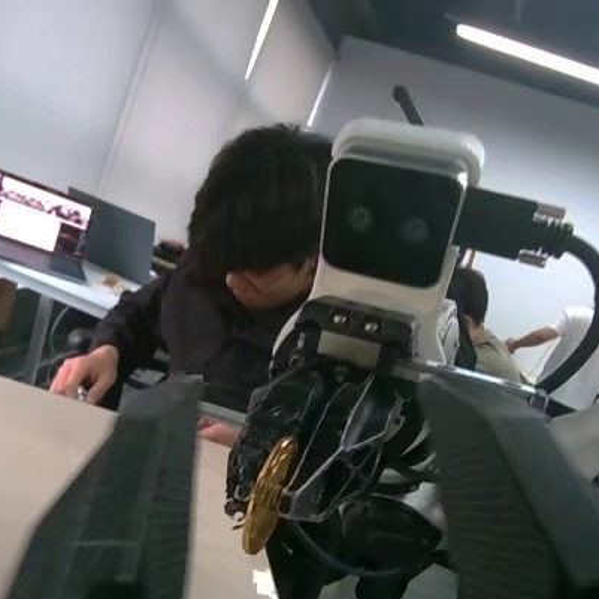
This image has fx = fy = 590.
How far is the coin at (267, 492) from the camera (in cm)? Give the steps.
Real size ≈ 2.8 cm
Edges: (250, 553), (284, 437)
Size in pixels = √((284 − 250)² + (553 − 437)²) = 121 px
Depth = focal length × real size ÷ size in pixels = 590 × 2.8 ÷ 121 = 13.7 cm
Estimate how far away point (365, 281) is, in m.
0.206
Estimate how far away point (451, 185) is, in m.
0.179
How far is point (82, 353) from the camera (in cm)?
101.0
